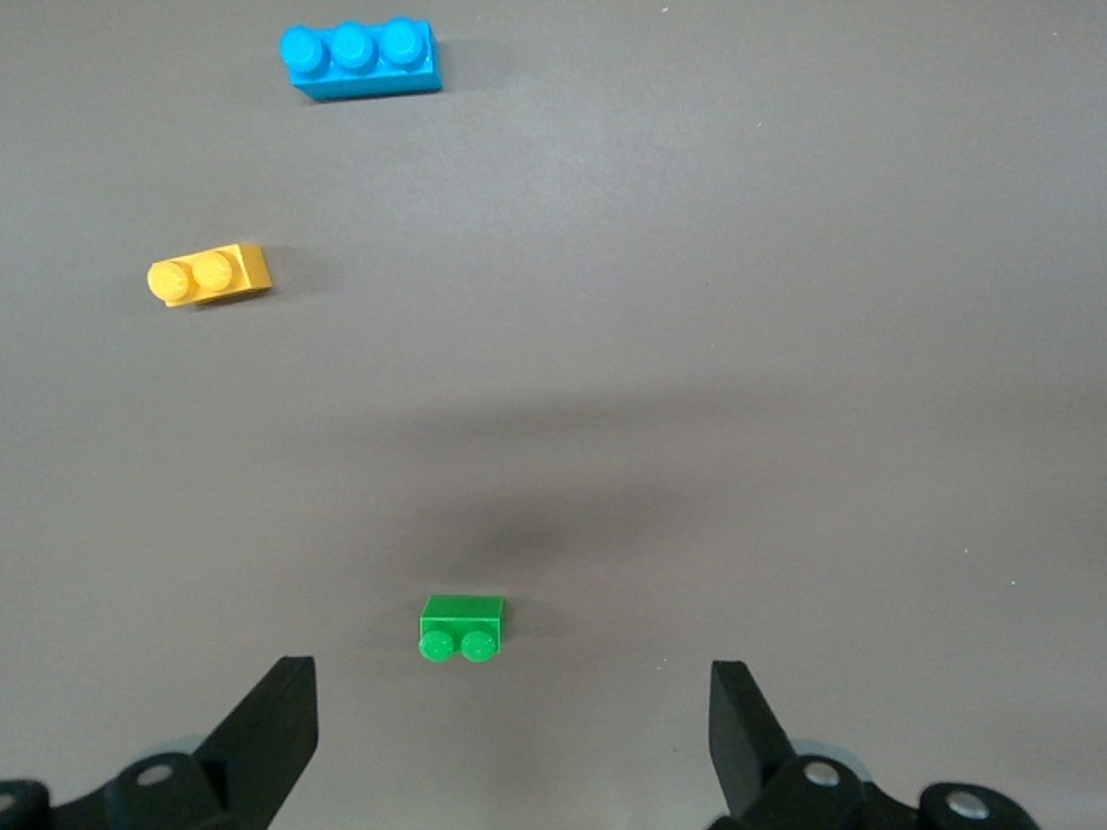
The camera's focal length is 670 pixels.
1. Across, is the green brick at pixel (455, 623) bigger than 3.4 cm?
Yes
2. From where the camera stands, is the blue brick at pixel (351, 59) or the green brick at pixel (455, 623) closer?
I'd say the blue brick.
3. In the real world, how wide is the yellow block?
I'd put it at 3.2 cm.
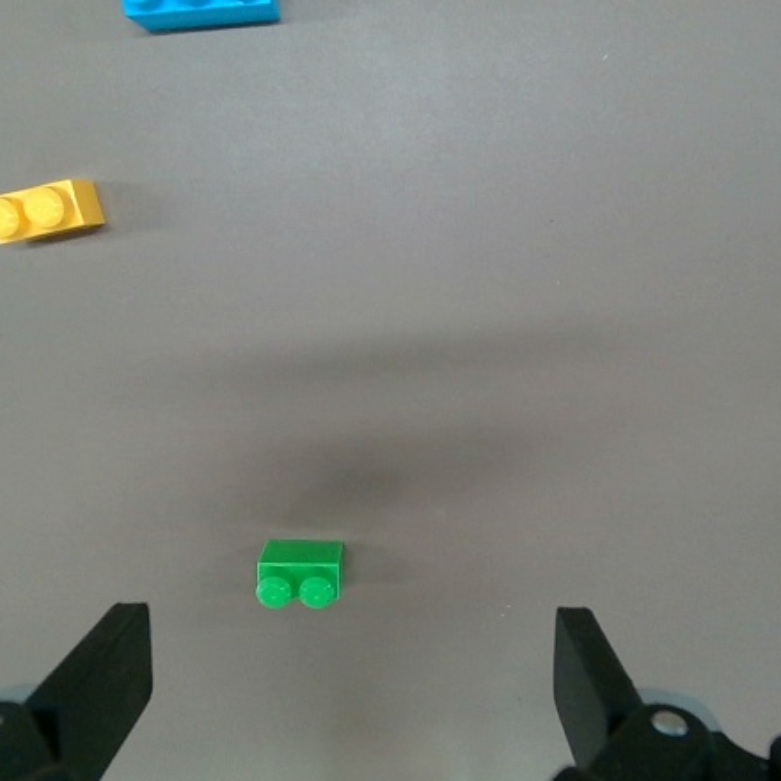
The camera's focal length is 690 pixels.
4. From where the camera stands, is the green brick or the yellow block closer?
I'd say the yellow block.
